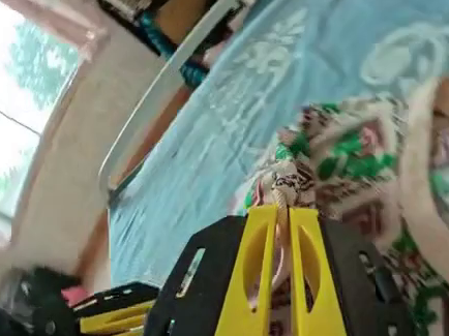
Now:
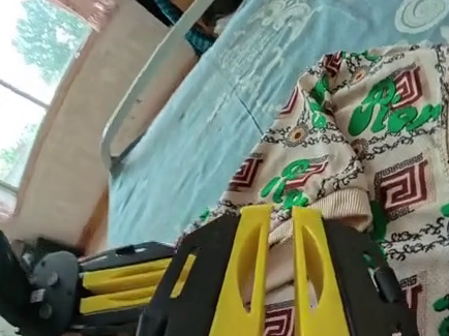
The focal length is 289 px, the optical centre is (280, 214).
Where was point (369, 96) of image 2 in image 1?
[337, 146]
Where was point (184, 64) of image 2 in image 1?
[175, 98]
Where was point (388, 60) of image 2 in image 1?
[354, 112]
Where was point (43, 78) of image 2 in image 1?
[35, 103]
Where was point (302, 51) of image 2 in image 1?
[283, 97]
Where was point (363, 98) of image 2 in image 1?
[332, 148]
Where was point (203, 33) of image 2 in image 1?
[194, 63]
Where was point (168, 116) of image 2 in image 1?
[162, 152]
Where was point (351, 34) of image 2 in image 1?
[324, 84]
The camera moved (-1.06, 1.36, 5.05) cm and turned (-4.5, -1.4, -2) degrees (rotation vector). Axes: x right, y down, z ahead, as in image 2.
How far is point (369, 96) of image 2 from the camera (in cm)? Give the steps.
Same point in image 1: (337, 146)
Lens distortion: too large to triangulate
Estimated depth ~ 25.8 cm
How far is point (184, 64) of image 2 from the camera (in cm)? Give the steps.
Same point in image 1: (175, 98)
Lens distortion: too large to triangulate
Estimated depth ~ 272.1 cm
